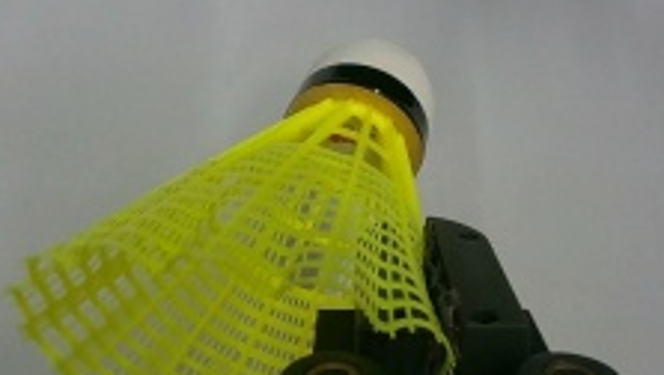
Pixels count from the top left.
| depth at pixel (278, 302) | 11.4 centimeters |
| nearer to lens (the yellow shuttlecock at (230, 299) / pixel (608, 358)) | the yellow shuttlecock at (230, 299) |
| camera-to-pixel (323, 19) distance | 18.7 centimeters |
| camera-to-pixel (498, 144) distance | 17.5 centimeters |
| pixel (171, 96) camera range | 17.8 centimeters |
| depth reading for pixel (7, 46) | 18.2 centimeters |
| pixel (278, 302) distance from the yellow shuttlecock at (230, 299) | 0.8 centimeters |
